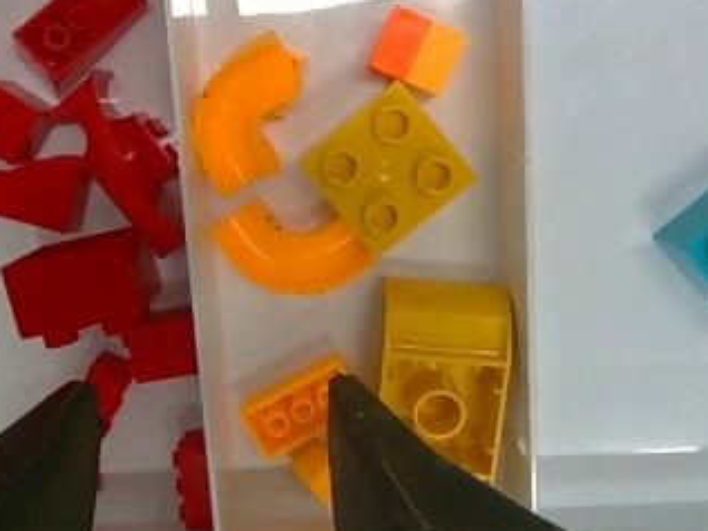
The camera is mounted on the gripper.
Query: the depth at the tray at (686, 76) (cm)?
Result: 23.6
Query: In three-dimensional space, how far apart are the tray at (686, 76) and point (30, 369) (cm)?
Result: 19.4
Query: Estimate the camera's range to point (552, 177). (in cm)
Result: 24.1
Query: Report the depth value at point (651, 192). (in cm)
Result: 24.2
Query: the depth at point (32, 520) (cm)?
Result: 9.9
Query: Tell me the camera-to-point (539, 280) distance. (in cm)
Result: 24.6
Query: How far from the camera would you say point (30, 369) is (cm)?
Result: 24.6
